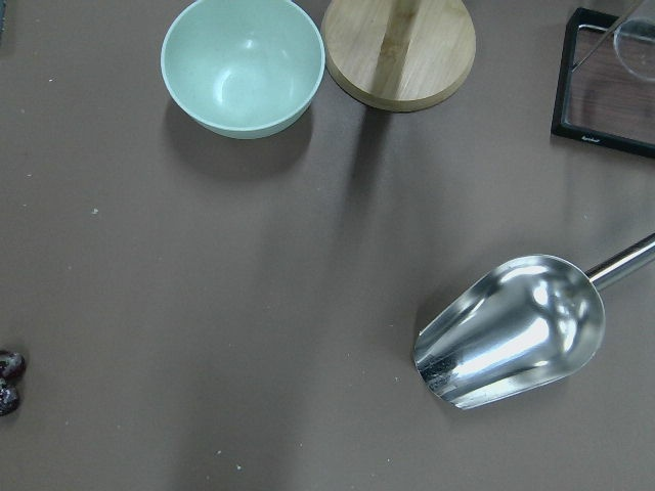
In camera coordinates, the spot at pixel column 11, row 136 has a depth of 42.6 centimetres.
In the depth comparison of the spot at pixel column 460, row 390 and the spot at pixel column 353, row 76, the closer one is the spot at pixel column 460, row 390.
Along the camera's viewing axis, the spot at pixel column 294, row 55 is 42.5 centimetres out.
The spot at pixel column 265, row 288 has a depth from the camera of 40.3 centimetres.
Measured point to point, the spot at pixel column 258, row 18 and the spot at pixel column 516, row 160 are 26.7 centimetres apart.
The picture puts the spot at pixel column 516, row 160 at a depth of 43.9 centimetres.
